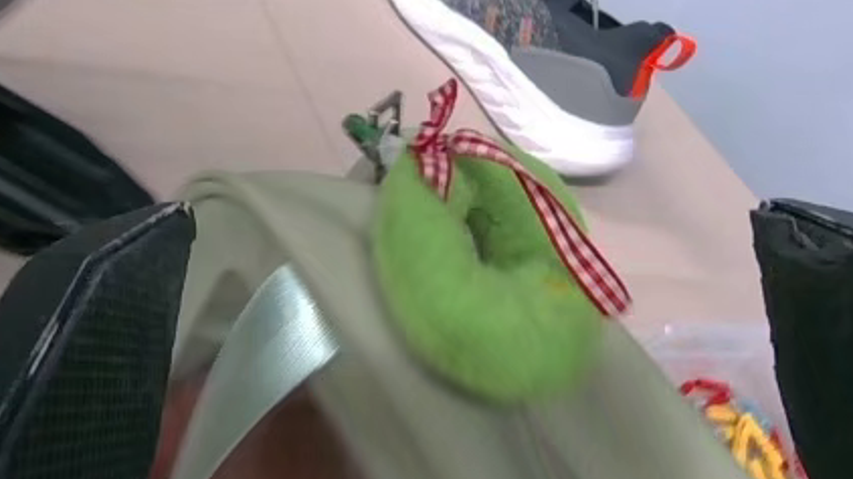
### To pick up the green plush keychain @ (484,273), how wide is it across? Tell me briefly.
Somewhere near 2.4 in.

